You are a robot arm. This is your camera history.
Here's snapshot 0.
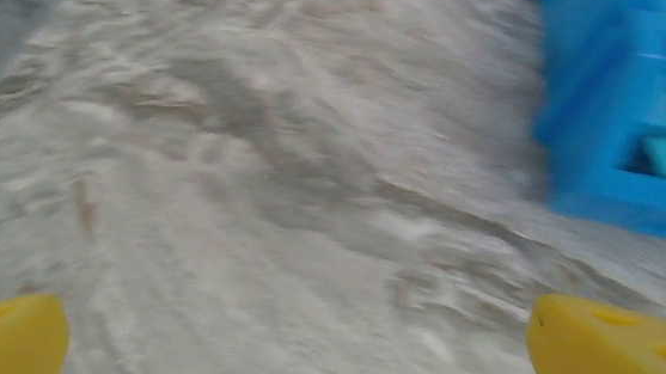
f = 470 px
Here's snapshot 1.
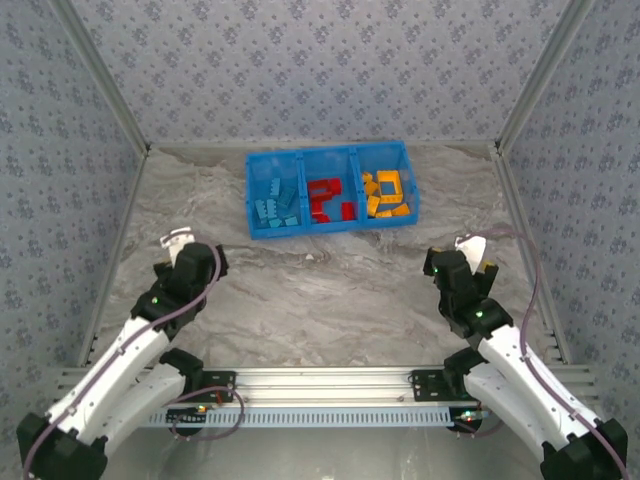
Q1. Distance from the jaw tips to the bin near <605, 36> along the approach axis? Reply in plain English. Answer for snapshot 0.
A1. 6.2 inches.

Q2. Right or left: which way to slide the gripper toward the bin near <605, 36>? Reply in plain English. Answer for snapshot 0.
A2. The answer is right.

